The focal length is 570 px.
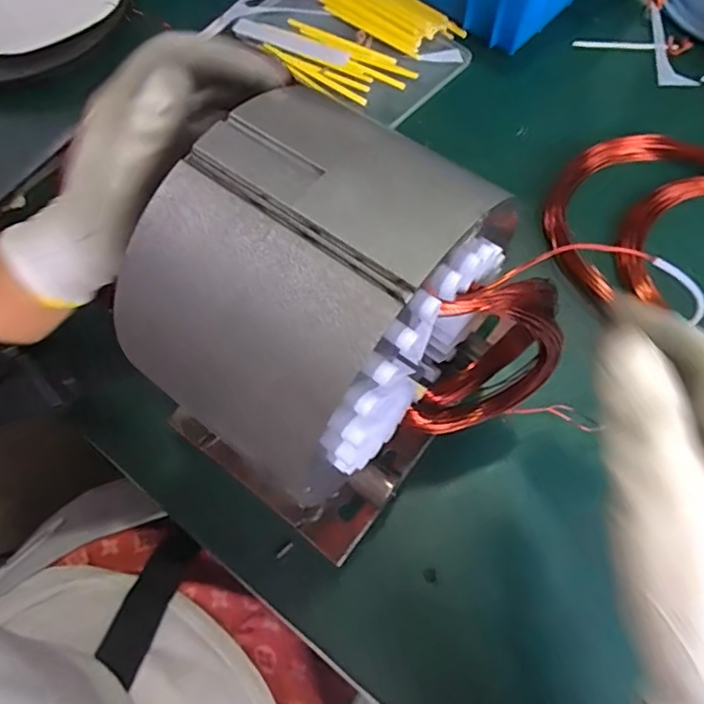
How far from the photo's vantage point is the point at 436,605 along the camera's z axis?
34.1 cm

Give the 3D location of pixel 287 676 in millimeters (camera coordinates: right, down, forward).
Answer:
(-45, 225, 416)

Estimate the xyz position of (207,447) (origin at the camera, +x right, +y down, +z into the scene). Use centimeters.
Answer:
(-8.5, 5.5, 33.9)

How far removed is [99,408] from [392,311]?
260mm

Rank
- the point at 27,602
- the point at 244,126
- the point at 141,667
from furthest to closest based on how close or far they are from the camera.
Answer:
the point at 27,602 > the point at 141,667 > the point at 244,126

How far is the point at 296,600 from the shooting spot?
33.8cm

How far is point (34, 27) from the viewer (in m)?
0.47

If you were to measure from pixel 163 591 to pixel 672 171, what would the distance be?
1.569ft

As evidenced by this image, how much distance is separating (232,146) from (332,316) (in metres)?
0.08

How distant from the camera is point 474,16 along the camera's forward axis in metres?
0.46

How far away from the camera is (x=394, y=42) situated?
0.47 m

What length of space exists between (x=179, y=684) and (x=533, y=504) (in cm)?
25.1

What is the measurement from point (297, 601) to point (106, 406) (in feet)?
0.55

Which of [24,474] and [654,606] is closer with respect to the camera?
[654,606]

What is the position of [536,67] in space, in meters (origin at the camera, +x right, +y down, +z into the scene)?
(0.157, -0.242, 0.466)

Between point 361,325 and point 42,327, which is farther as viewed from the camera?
point 42,327

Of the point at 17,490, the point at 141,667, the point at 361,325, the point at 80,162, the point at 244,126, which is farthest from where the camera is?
the point at 17,490

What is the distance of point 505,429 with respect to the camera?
361mm

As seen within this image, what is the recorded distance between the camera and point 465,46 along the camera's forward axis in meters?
0.48

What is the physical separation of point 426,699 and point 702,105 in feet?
1.56

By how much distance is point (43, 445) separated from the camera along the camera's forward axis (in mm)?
1337

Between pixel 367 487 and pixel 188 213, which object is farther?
pixel 367 487

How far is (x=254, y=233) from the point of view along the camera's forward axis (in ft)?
0.62
